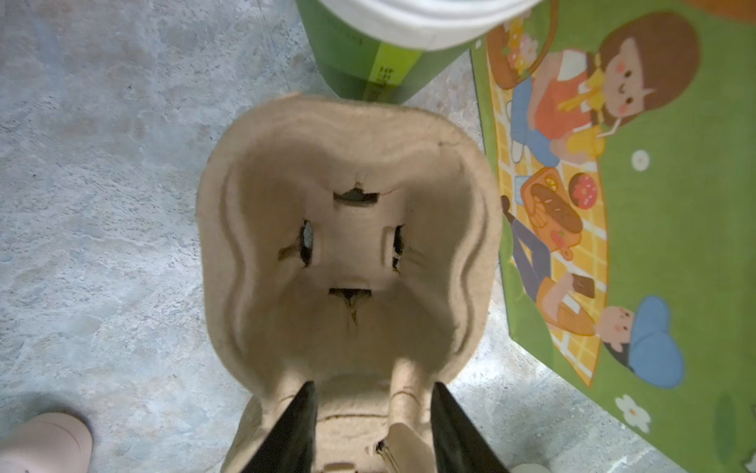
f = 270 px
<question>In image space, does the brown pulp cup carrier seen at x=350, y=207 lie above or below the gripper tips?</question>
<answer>above</answer>
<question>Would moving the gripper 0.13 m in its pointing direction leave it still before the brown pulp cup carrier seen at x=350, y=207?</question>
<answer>no</answer>
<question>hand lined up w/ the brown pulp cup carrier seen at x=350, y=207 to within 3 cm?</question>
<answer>no</answer>
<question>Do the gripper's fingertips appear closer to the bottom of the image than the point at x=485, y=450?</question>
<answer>no</answer>
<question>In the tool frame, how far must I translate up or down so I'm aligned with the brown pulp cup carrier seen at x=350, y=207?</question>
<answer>up by 0.044 m</answer>
